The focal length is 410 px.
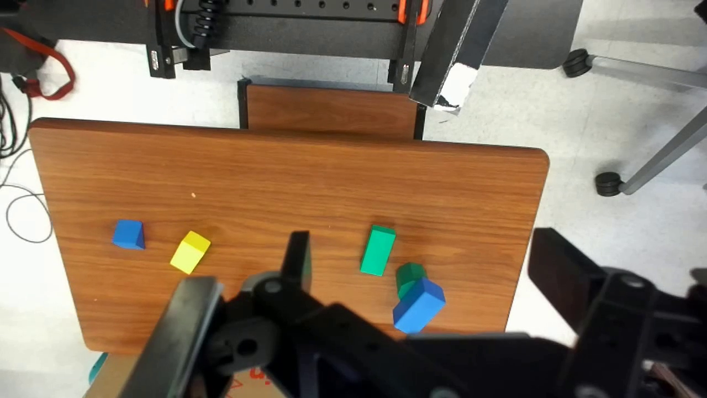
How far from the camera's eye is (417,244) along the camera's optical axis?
0.498 meters

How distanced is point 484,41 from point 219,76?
89.5 cm

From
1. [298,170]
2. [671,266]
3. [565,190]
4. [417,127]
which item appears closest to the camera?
[298,170]

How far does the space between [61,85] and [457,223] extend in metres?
1.249

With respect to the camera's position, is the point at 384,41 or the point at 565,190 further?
the point at 565,190

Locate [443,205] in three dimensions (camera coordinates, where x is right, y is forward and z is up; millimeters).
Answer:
(107, 475, -6)

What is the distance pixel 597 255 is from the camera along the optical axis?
133.9 cm

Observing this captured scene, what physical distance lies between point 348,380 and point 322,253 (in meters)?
0.433

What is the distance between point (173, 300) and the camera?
106mm

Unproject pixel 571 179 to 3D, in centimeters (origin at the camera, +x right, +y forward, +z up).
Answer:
(66.0, 122.3, 6.1)

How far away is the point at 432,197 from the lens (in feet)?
1.549

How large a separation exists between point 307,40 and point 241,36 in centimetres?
7.3

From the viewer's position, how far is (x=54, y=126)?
0.454 metres

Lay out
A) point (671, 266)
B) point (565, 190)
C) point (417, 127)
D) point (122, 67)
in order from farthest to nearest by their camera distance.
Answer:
point (671, 266), point (565, 190), point (122, 67), point (417, 127)

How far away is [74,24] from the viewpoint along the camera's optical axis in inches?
17.65

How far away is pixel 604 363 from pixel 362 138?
405mm

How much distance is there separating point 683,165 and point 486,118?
0.607m

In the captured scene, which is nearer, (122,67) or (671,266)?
(122,67)

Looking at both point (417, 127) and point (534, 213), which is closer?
point (534, 213)

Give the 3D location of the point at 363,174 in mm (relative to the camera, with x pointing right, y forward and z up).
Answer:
(12, 465, 29)

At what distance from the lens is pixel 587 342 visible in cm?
8.3

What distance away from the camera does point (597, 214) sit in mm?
1272

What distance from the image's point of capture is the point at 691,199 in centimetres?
123.4
